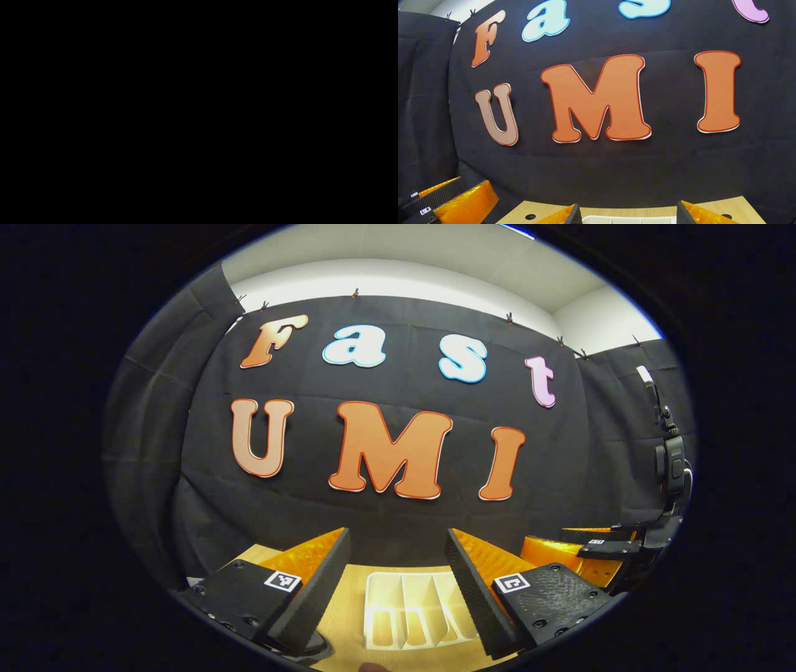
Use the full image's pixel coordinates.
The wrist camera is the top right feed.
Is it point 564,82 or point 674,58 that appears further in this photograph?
point 564,82

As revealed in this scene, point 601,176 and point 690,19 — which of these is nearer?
point 690,19

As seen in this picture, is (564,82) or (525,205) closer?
(564,82)

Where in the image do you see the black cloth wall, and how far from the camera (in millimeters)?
(655, 171), 596 millimeters

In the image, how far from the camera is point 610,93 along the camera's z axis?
575 millimetres

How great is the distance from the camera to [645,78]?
539 mm

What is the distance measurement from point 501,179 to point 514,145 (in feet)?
0.96

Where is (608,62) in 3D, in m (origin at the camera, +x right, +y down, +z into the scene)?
(0.033, -0.175, 0.561)

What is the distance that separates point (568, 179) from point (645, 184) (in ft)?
1.03

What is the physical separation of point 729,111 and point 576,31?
1.932 ft

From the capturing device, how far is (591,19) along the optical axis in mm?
567

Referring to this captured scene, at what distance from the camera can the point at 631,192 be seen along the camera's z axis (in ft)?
2.11

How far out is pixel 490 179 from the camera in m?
0.87

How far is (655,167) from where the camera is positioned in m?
0.59

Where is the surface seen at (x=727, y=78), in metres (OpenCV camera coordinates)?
(0.392, -0.129, 0.462)

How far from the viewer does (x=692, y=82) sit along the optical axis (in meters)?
0.50

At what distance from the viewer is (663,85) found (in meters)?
0.53

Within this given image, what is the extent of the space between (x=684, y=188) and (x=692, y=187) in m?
0.03
